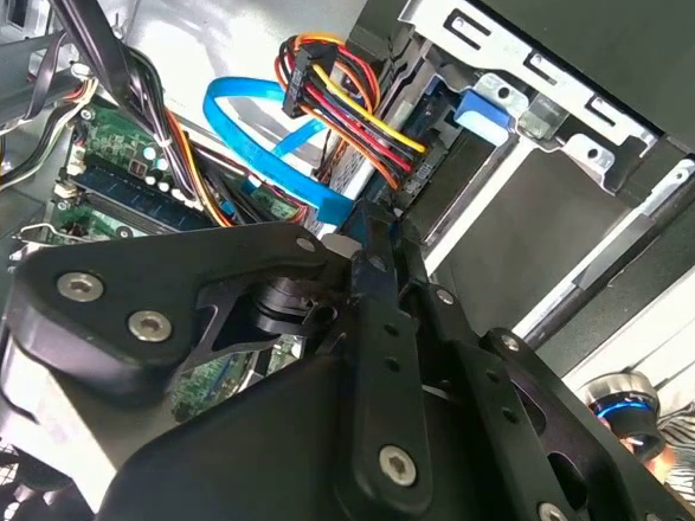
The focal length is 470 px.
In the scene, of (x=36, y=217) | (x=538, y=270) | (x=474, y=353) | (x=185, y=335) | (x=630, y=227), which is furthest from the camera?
(x=36, y=217)

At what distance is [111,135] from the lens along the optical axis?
296 millimetres

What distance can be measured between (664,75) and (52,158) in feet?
1.116

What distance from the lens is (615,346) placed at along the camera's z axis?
397 mm

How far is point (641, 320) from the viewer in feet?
1.250

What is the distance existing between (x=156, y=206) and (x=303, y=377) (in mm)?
254

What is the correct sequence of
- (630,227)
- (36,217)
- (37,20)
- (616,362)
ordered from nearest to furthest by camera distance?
(630,227) → (37,20) → (36,217) → (616,362)

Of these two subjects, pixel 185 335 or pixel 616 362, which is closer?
pixel 185 335

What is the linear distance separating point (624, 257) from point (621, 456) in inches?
3.24

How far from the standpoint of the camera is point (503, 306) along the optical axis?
0.225 m

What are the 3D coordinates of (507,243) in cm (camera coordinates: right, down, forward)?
(8.5, -0.9, 24.9)

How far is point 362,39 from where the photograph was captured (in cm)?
12.2

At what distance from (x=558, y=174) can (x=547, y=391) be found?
0.505ft

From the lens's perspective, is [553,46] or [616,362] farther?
[616,362]

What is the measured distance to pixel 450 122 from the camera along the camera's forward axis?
0.489 feet

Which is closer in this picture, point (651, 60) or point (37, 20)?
point (651, 60)

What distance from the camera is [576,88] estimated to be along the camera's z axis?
126 mm

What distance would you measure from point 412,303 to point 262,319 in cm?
4.1

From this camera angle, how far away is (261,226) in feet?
0.355

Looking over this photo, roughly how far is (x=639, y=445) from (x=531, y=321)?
1.017 feet

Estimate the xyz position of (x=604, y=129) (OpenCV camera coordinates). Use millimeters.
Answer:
(74, -37, 133)

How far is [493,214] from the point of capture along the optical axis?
0.923ft

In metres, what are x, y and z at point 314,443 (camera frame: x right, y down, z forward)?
(-0.005, 0.027, 0.069)
